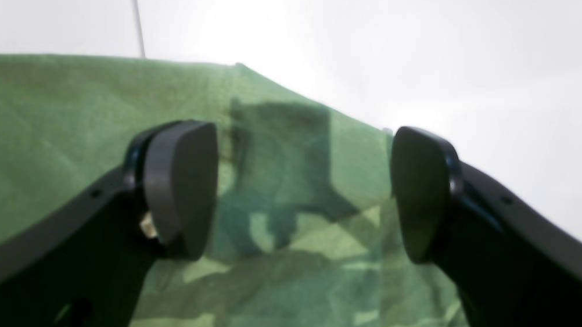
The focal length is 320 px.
What's the camera's distance to the spot at pixel (x=129, y=87), in centimeters?
11.4 cm
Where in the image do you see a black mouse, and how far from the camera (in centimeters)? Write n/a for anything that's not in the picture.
n/a
How far back from the lens is the cloth at (x=45, y=126), in centimeters? Write n/a for anything that's not in the picture.
11.7 cm
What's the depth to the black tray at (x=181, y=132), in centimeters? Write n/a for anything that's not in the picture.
n/a
